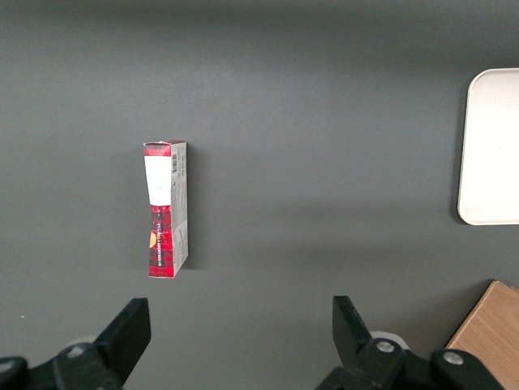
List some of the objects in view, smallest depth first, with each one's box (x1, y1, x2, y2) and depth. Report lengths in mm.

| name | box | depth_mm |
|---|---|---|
| red and white box | [144, 141, 188, 278] | 430 |
| brown wooden block | [447, 280, 519, 390] | 536 |
| white tray | [458, 68, 519, 225] | 542 |

